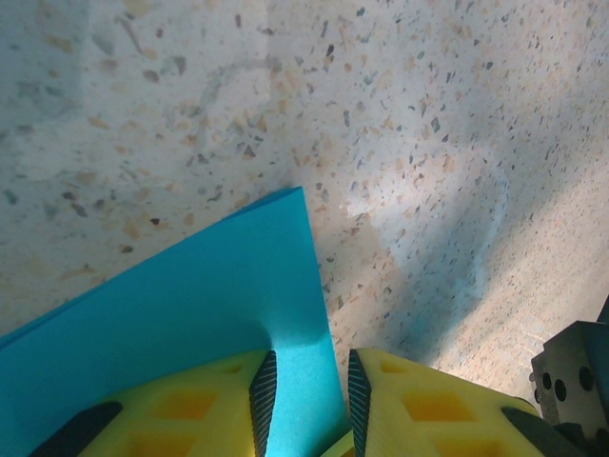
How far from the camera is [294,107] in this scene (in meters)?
0.072

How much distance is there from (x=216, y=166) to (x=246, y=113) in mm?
11

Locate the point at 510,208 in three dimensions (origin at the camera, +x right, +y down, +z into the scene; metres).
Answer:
(0.090, -0.008, 0.161)

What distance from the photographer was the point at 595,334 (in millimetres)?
109

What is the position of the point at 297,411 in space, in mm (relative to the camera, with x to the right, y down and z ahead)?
(-2, 53, 105)

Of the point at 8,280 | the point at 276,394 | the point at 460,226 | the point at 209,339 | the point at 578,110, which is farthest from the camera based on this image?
the point at 578,110

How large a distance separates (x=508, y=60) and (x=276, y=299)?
0.104 metres

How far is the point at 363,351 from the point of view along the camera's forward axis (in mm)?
84

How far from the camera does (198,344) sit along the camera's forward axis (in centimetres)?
7.4

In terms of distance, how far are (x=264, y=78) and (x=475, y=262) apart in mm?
128

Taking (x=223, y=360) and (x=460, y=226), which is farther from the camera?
(x=460, y=226)

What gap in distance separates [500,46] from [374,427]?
11.1 centimetres

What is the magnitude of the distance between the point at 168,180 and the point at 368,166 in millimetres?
49

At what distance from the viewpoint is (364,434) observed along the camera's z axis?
0.075 metres

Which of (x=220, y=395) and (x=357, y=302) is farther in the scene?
(x=357, y=302)

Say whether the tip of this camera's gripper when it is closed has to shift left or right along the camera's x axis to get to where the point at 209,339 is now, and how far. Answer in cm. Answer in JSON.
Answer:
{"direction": "left", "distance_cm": 2.1}

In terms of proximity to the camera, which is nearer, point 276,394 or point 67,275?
point 67,275

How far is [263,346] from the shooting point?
0.087m

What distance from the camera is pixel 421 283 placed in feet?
0.432

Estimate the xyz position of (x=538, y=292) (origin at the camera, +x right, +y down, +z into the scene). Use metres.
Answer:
(0.156, 0.043, 0.245)

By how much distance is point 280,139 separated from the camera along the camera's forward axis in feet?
0.236

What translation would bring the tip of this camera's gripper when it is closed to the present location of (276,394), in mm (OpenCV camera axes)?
(-9, 9, 4)

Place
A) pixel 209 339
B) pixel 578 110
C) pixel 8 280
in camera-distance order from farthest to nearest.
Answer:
pixel 578 110 → pixel 209 339 → pixel 8 280

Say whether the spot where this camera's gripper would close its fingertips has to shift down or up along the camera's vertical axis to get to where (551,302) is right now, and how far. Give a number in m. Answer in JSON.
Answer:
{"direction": "down", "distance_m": 0.023}

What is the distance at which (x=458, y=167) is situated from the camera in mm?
120

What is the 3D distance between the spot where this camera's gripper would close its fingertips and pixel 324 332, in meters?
0.010

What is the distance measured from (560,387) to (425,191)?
79 millimetres
